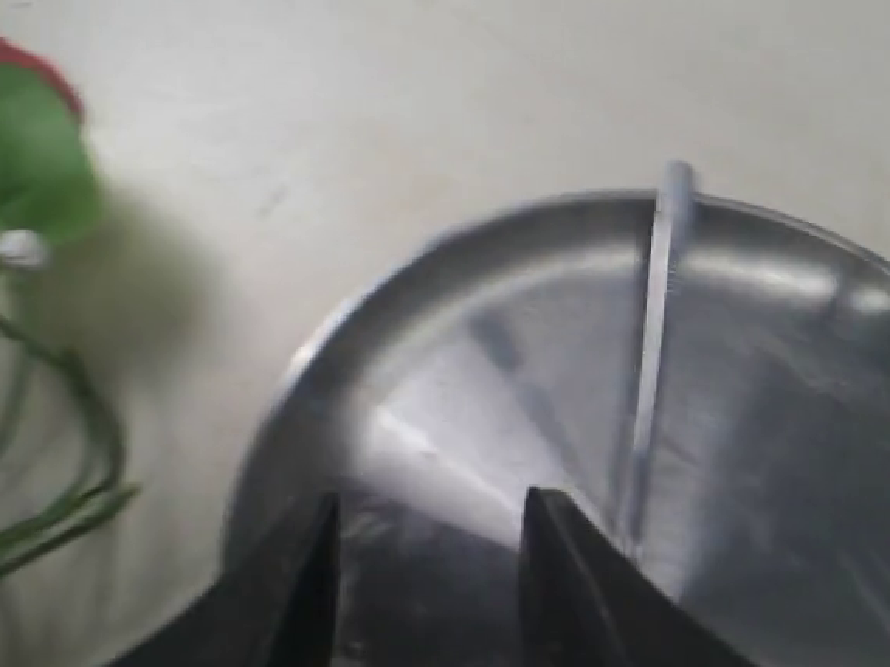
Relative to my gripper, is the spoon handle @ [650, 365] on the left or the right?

From what I can see, right.

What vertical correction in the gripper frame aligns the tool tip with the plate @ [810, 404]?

Move the gripper 2.9 cm down.

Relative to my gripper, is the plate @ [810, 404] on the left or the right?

From what I can see, right.

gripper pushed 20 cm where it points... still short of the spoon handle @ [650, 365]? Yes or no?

No

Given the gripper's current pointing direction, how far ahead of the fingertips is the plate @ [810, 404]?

About 11.1 cm, forward only.

